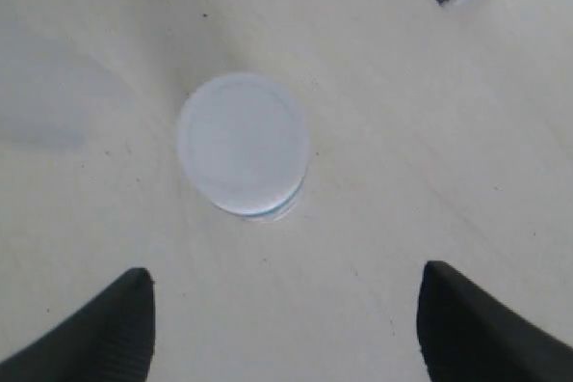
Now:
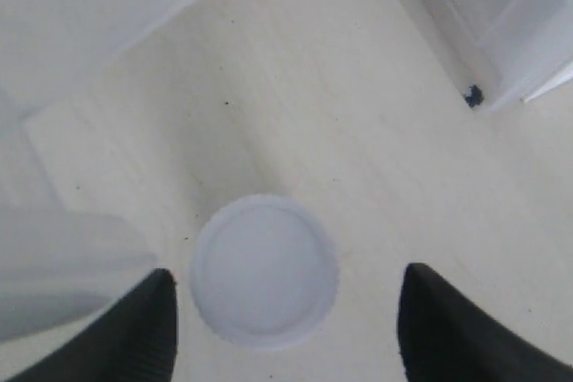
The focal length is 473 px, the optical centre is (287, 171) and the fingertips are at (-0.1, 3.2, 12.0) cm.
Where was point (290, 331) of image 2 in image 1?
[269, 188]
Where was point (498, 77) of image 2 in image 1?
out of view
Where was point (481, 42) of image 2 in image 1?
out of view
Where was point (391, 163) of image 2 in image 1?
[365, 63]
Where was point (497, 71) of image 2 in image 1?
out of view
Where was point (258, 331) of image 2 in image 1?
[241, 189]
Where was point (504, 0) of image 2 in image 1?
out of view
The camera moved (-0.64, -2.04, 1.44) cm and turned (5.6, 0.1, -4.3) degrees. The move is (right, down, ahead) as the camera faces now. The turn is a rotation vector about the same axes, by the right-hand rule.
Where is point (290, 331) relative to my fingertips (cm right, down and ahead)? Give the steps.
Match in image 1: (269, 188)
Lens distortion: small
Without the rotation = (269, 188) rotated by (-5.6, -0.1, 4.3) degrees = (265, 233)
Disparity in y = 233 - 331 = -98 px
Pixels from centre = 233 - 171 = 62 px
Depth = (focal length · move down - pixels from centre · move ahead) / disparity = (473 · (-2.04) - 62 · 1.44) / (-98) = (-964.92 - 89.28) / (-98) = -1054.2 / (-98) = 10.8 cm
Right of the camera = (x - centre x) · depth / focal length = (290 - 287) · 10.8 / 473 = 0.1 cm
Down from the camera = (y - centre y) · depth / focal length = (331 - 171) · 10.8 / 473 = 3.7 cm
From the fingertips = (right, down, depth) - fingertips = (0.1, 3.7, 10.8) - (-0.1, 3.2, 12.0) = (0.2, 0.5, -1.2) cm
Between the fingers? yes
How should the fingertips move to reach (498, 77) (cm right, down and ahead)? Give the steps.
Match in image 1: out of view, so can't triangulate
Depth by eye ≈ 19.8 cm
Right of the camera = (x - centre x) · depth / focal length = (498 - 287) · 19.8 / 473 = 8.8 cm
Down from the camera = (y - centre y) · depth / focal length = (77 - 171) · 19.8 / 473 = -3.9 cm
From the fingertips = (right, down, depth) - fingertips = (8.8, -3.9, 19.8) - (-0.1, 3.2, 12.0) = (8.9, -7.1, 7.8) cm
Between the fingers? no
